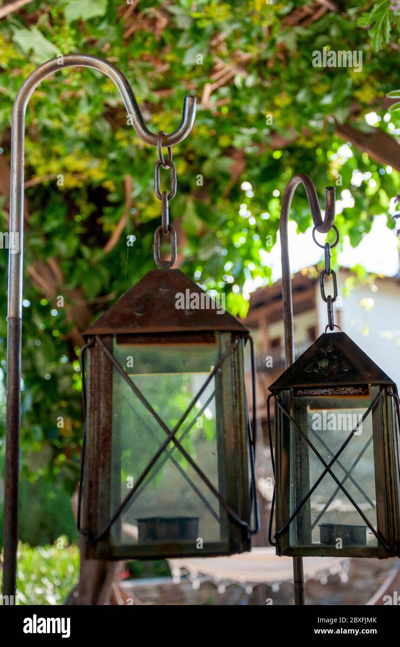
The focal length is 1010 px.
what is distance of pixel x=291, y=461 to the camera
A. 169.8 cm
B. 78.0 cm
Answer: B.
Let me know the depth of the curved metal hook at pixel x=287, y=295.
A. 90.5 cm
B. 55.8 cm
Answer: A.
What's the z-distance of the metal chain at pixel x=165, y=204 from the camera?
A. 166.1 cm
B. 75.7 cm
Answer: B.
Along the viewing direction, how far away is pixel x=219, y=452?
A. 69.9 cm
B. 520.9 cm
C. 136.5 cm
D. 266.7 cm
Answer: A.
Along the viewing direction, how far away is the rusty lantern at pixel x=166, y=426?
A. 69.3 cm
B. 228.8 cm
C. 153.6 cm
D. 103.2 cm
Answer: A.
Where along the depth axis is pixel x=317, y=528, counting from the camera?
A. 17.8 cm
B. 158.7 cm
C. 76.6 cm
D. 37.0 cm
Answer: C.
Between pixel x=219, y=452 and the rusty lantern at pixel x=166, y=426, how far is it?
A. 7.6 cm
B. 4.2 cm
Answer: B.
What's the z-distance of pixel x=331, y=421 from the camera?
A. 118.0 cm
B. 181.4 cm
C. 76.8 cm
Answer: C.
